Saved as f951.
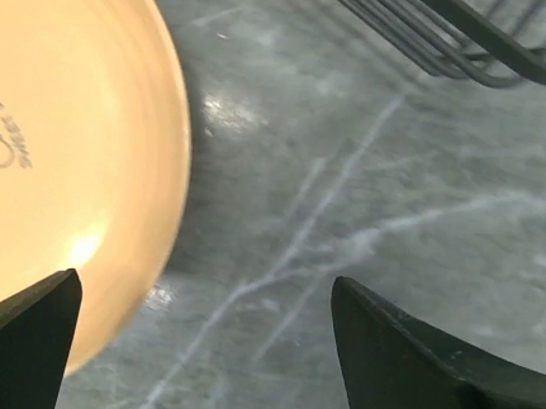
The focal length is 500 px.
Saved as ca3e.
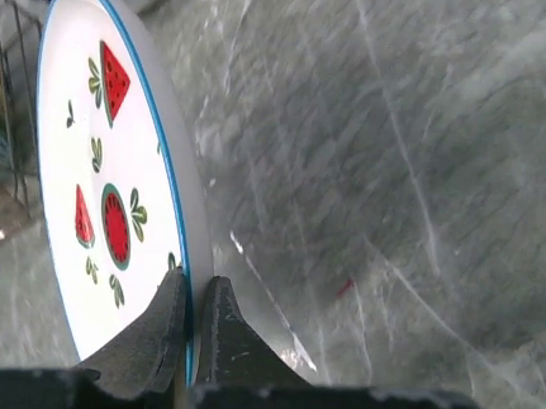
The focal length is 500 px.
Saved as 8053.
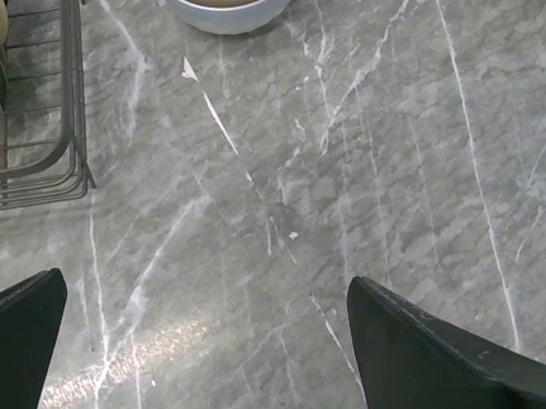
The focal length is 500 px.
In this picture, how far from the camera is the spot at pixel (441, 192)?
approx. 0.376 m
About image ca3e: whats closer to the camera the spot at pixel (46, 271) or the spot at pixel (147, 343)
the spot at pixel (147, 343)
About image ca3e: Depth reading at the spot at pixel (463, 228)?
approx. 0.281 m
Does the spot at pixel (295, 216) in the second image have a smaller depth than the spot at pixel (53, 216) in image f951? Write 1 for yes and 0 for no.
0
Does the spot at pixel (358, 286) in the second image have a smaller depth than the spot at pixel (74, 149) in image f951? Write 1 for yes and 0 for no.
0
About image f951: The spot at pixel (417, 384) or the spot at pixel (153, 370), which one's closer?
the spot at pixel (417, 384)
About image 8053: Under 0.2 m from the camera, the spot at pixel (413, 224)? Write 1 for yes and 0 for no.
0
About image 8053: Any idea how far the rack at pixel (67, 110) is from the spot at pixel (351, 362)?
approx. 0.240 m
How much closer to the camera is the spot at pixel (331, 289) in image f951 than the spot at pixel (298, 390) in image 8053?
0.076 m
